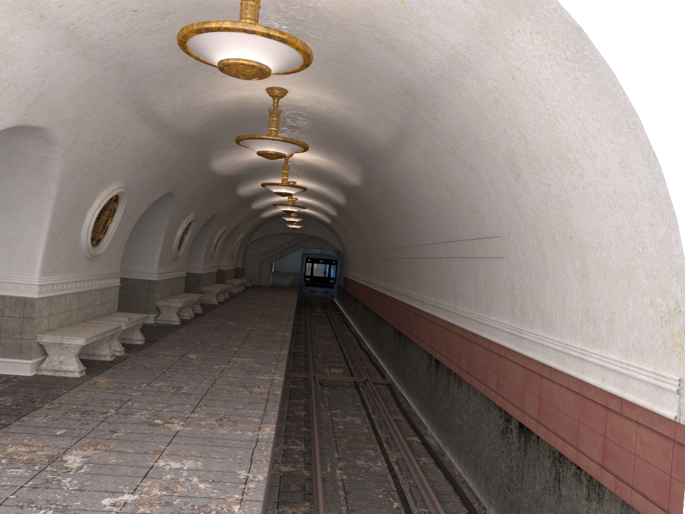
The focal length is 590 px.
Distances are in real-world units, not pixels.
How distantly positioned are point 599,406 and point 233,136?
812 centimetres

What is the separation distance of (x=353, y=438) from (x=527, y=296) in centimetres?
491

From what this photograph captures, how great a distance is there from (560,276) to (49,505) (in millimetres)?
4274

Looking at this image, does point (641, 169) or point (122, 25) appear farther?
point (122, 25)

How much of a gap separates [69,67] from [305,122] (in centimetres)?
478

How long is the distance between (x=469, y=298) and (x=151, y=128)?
4.98m

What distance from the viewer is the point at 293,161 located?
14031 millimetres

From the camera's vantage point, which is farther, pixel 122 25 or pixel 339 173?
pixel 339 173

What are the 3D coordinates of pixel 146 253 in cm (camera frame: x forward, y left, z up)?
(1340, 442, 8)

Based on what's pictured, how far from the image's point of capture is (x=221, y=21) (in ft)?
13.0

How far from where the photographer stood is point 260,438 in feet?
18.6

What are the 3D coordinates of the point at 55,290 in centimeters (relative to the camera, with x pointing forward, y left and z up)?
(797, 385, -45)

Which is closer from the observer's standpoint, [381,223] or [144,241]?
[144,241]

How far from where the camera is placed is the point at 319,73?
7.08 metres

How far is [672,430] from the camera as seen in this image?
359 cm

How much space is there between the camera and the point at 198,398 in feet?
22.9

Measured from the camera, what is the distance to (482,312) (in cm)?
747

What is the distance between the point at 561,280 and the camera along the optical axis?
5.14 m

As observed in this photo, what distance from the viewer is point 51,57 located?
5182mm

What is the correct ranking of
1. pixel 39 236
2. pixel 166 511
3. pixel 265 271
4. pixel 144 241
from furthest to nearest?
pixel 265 271
pixel 144 241
pixel 39 236
pixel 166 511

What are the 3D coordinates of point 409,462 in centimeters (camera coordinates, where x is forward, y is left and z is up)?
(813, -91, -282)

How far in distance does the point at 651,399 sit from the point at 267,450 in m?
3.18

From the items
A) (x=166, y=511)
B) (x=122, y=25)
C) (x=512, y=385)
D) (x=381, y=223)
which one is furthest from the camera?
(x=381, y=223)
